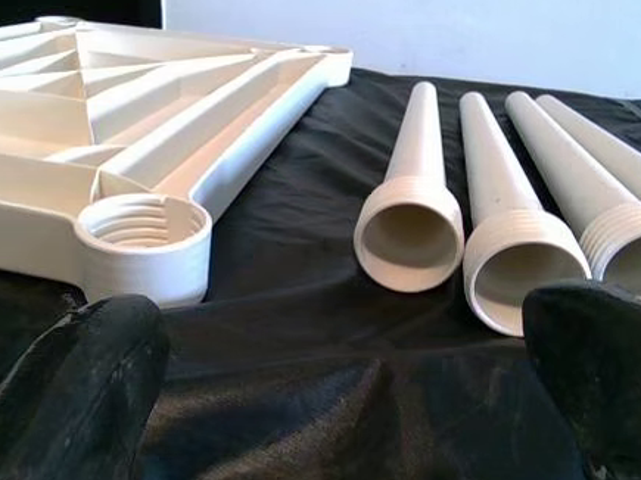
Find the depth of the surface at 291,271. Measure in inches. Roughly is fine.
approx. 10 in

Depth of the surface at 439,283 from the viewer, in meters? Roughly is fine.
approx. 0.25 m

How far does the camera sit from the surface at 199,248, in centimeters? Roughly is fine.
approx. 22 cm

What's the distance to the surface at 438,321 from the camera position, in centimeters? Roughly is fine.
approx. 23 cm

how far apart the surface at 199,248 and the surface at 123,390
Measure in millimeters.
approx. 143 mm

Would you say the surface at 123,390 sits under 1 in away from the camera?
no

